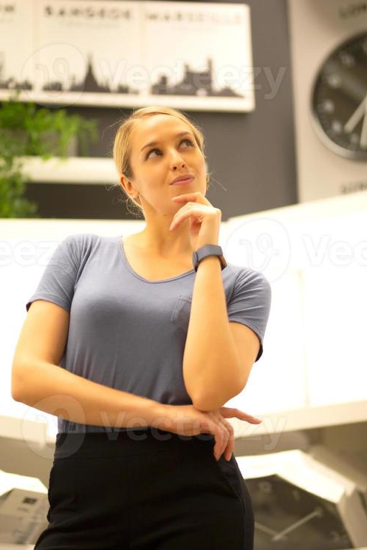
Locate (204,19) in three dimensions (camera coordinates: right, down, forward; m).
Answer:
(0.08, -0.91, 2.99)

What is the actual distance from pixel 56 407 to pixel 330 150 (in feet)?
6.55

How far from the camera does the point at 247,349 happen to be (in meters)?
1.13

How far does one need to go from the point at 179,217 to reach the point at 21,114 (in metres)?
1.68

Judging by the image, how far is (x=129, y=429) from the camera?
1.03 metres

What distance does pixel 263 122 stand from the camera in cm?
299

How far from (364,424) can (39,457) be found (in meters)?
0.75

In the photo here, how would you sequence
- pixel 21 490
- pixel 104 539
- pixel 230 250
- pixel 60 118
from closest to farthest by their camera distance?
pixel 104 539 < pixel 21 490 < pixel 230 250 < pixel 60 118

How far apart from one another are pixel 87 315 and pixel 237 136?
1.97 metres

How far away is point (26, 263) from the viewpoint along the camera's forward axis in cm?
212

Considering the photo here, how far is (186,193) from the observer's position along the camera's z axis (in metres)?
1.21

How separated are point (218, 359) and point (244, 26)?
2.23 metres

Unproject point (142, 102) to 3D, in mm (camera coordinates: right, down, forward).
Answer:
(-140, -595, 2896)

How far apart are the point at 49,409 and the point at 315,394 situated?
1171 mm

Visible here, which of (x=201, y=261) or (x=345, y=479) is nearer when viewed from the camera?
(x=201, y=261)

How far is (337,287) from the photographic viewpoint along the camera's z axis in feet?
7.06

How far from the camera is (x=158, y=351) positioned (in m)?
1.08

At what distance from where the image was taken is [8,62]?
9.37ft

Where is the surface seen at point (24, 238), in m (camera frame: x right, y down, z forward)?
(-0.41, -0.09, 2.16)

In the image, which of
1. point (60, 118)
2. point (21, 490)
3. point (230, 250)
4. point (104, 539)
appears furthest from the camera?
point (60, 118)

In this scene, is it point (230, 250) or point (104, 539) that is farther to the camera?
point (230, 250)

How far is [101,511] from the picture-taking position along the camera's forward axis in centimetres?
100

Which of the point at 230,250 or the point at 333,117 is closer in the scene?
the point at 230,250
